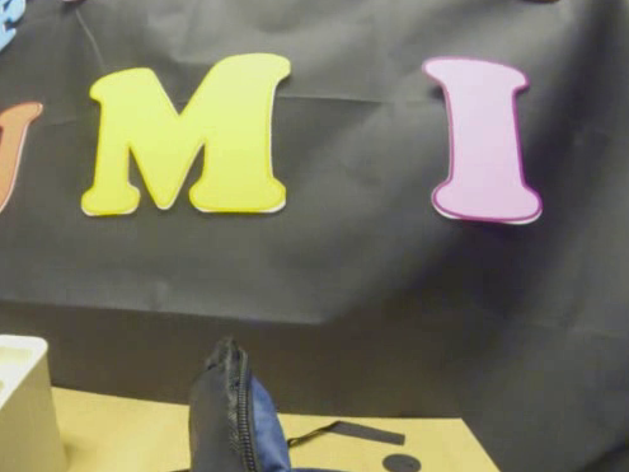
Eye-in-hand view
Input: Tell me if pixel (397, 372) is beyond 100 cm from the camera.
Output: no
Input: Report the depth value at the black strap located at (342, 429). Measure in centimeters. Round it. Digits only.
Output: 58
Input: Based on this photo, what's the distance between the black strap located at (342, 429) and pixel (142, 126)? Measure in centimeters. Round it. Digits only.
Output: 65
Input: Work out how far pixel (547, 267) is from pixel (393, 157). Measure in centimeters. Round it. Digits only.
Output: 29
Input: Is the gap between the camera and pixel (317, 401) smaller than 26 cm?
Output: no
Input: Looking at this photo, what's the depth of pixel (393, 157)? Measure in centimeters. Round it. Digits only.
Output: 59
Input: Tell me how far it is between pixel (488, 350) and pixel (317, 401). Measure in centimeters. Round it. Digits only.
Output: 29
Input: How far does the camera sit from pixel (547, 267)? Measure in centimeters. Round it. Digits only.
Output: 57
